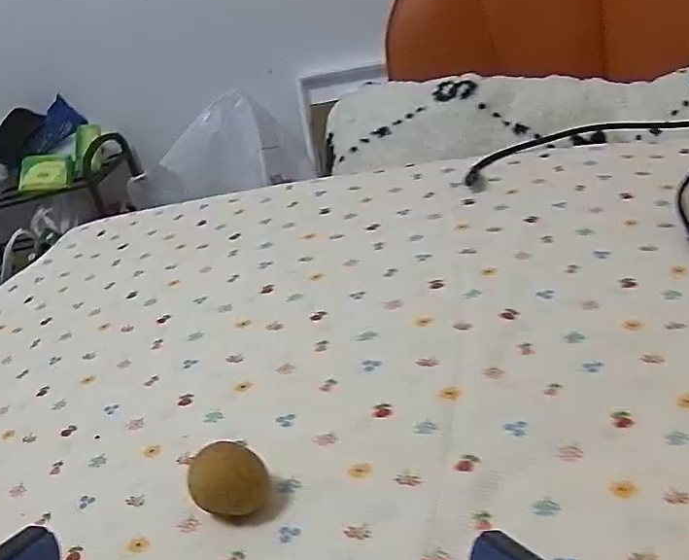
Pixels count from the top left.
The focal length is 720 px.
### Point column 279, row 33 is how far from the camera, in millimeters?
Maybe 1662 mm.

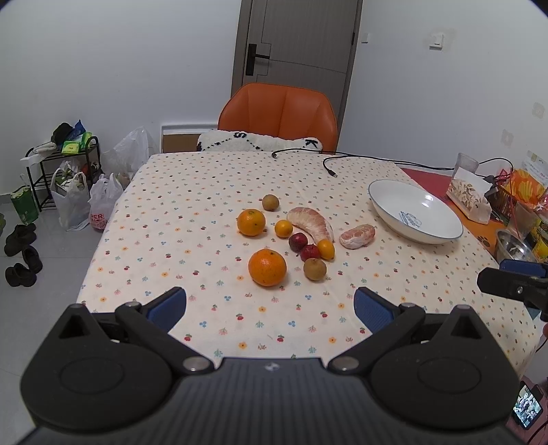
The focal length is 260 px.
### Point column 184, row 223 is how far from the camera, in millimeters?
Maybe 364 mm.

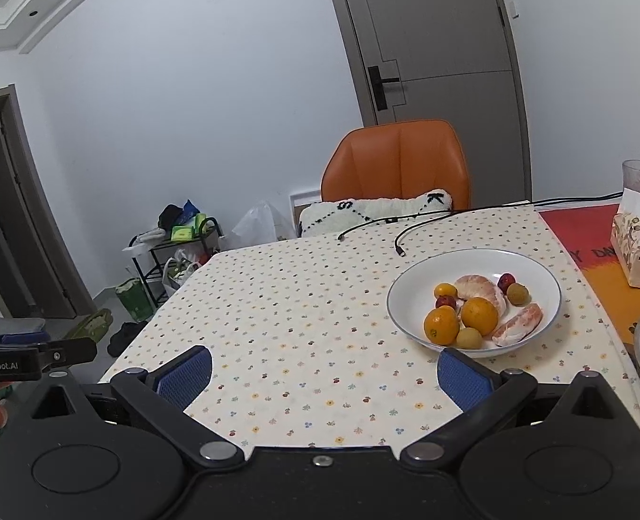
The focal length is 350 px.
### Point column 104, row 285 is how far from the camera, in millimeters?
Maybe 2635 mm.

